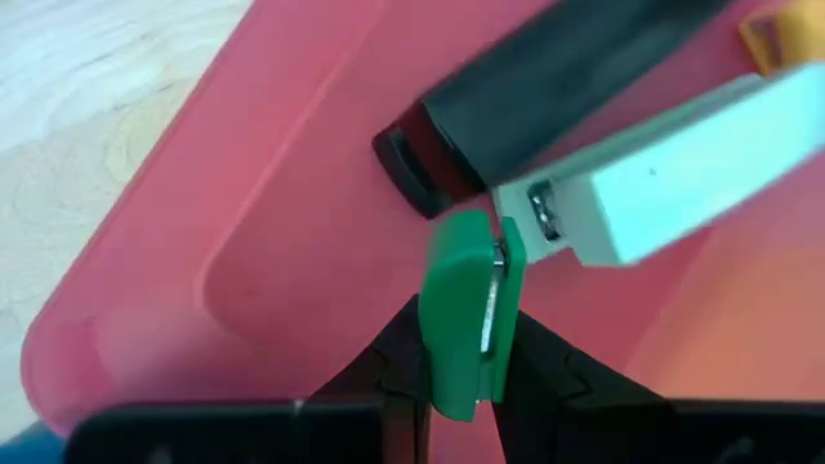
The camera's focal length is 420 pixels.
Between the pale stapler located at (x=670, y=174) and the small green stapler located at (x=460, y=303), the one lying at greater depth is the pale stapler.
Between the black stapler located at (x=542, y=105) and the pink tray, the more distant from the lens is the pink tray.
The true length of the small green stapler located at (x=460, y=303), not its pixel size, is 4.0 cm.
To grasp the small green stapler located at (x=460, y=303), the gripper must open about 1.7 cm.
